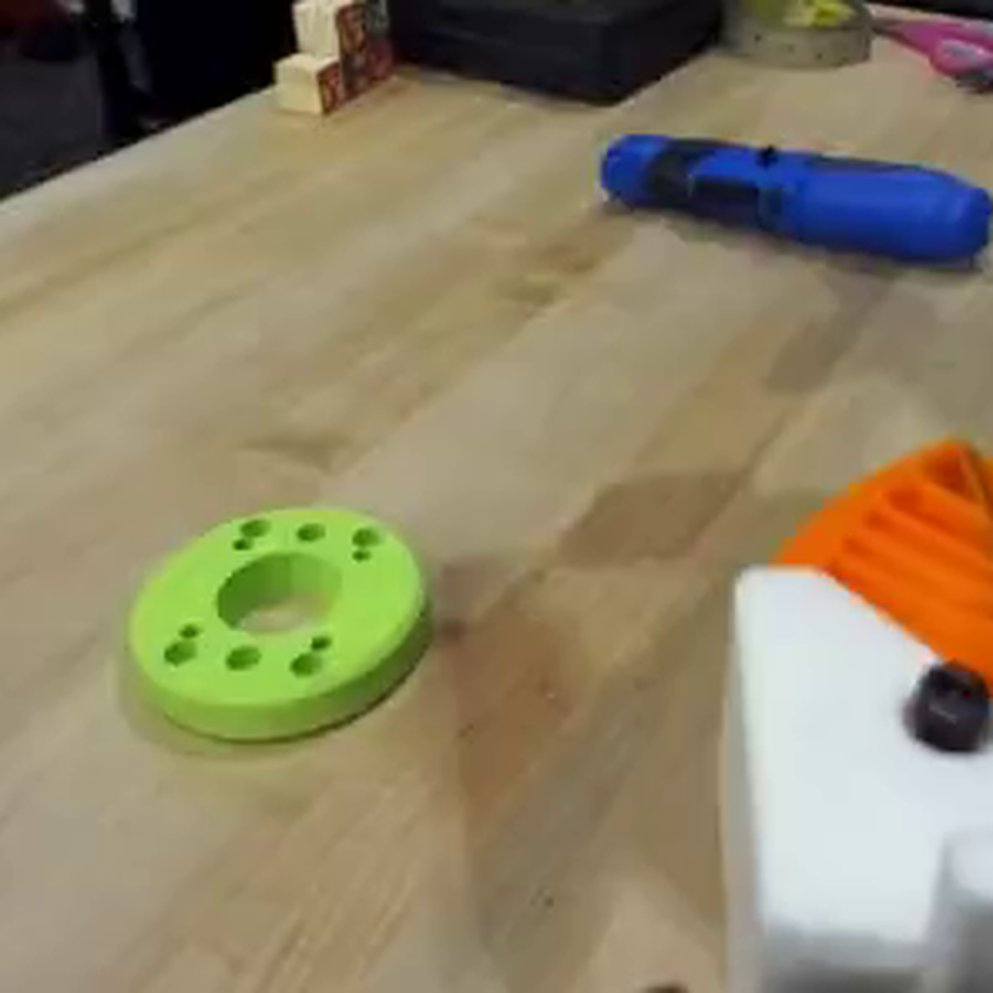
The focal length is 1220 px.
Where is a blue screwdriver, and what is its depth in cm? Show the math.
Location: (796, 199)
Edge pixels: (801, 242), (814, 152)
Size in pixels = √((814 - 801)² + (242 - 152)²) = 91 px
Actual size ≈ 4.5 cm
Distance = focal length · actual size / size in pixels = 1220 · 4.5 / 91 = 60.3 cm
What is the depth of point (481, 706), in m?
0.37
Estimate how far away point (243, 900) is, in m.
0.31
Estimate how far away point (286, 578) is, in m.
0.40
